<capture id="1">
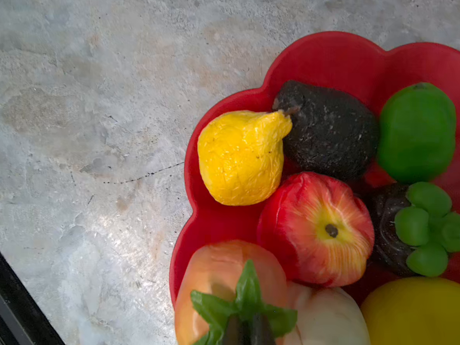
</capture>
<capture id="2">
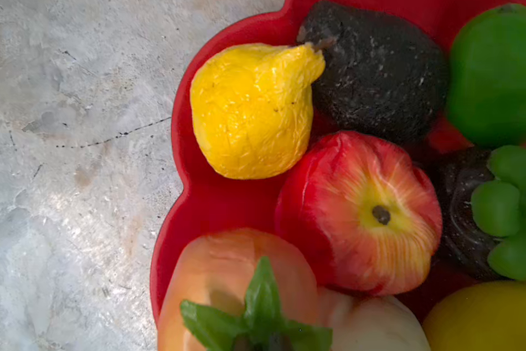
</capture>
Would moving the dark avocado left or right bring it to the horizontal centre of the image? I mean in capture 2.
left
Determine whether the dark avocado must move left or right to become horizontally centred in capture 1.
left
